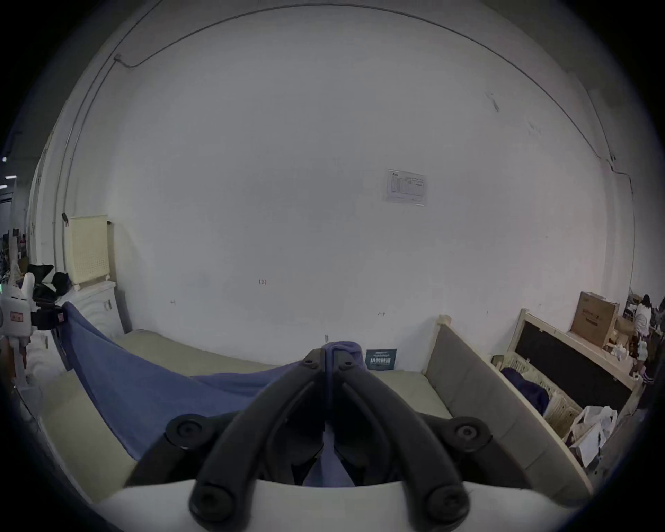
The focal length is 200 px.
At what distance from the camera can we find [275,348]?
0.980 metres

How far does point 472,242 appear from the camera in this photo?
0.898 metres

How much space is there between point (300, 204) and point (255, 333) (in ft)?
2.314

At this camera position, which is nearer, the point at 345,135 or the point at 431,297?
the point at 345,135

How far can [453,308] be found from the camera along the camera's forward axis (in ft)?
3.138

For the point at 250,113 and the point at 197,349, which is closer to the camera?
the point at 250,113

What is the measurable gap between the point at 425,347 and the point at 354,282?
577mm

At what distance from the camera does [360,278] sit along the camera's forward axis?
0.934m

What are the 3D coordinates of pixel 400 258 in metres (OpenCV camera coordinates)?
(0.330, -0.040, 0.919)

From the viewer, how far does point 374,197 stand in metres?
0.874

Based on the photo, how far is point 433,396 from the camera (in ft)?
2.383

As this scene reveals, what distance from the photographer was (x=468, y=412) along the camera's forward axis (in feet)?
1.617

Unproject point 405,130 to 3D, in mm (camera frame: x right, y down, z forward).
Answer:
(371, -693, 808)

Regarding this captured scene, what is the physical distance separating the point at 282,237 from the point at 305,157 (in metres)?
0.400

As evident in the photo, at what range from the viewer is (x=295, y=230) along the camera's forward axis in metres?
0.897

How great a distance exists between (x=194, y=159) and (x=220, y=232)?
18.92 inches

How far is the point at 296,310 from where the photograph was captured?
0.954 meters

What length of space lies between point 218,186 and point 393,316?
1.129 m

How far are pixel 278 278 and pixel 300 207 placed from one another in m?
0.354

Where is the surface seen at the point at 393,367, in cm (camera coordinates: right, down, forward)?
(35.6, 58.4, 100.8)
